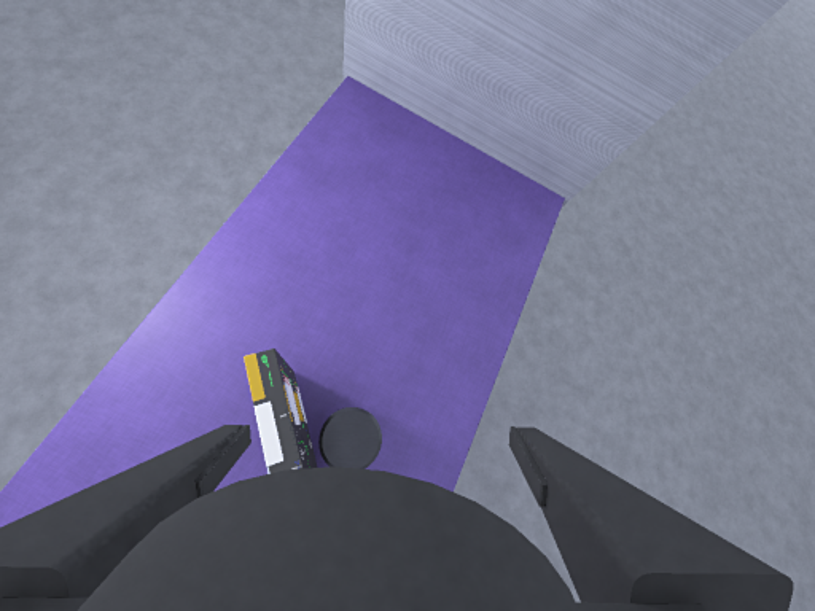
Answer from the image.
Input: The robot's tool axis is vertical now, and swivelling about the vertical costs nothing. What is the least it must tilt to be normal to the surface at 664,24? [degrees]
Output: 90 deg
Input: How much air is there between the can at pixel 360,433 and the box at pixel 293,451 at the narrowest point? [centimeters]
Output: 1.3 centimeters
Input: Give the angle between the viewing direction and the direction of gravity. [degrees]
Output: 21 deg
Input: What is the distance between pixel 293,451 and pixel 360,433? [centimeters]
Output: 10.7 centimeters
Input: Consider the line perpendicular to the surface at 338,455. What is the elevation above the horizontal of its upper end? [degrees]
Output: 89 deg
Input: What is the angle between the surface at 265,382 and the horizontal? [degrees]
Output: 0 deg
